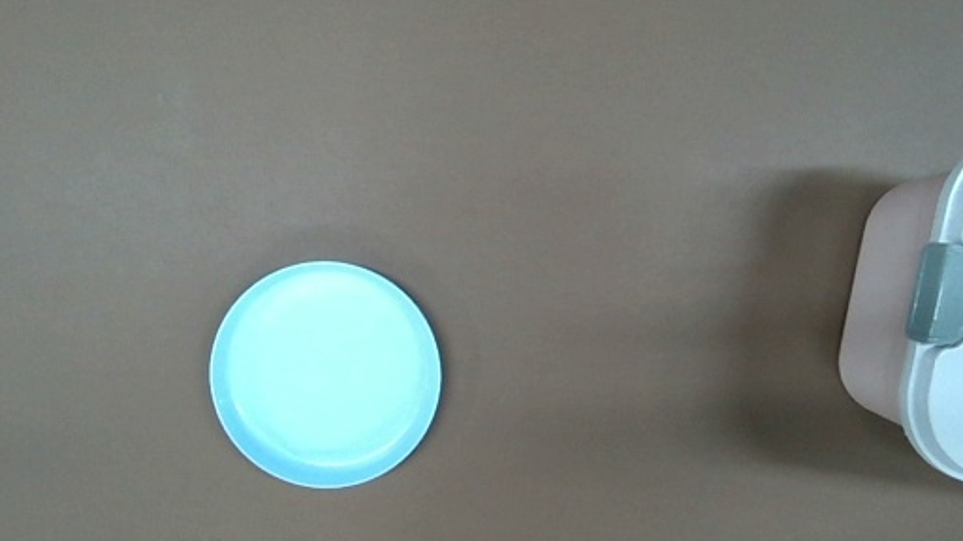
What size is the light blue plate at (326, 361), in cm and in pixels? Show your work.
Actual span ≈ 18.5 cm
Edges: (211, 374), (441, 374)
Apparent span = 441 - 211 = 230 px
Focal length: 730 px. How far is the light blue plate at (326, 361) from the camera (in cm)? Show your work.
Distance from the camera = focal length × actual span / apparent span = 730 × 18.5 / 230 = 58.7 cm
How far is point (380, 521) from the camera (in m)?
0.62
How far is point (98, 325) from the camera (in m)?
0.60
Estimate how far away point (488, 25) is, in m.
0.59
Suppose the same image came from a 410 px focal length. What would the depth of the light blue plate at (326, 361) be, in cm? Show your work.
Distance from the camera = focal length × actual span / apparent span = 410 × 18.5 / 230 = 33.0 cm
